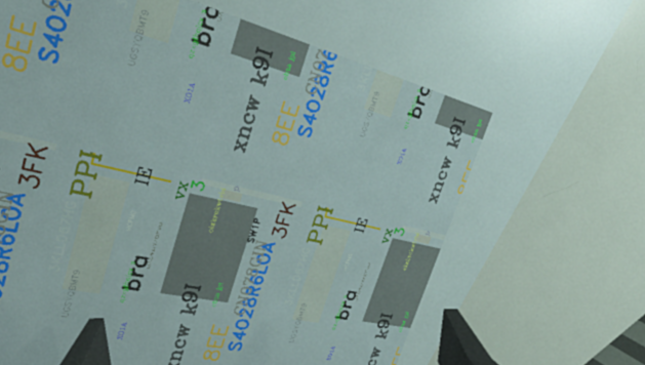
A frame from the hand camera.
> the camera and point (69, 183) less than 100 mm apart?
no
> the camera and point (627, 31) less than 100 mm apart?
no
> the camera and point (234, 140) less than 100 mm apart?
no
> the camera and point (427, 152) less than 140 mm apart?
no
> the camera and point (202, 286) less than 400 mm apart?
yes
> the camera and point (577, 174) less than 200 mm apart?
no
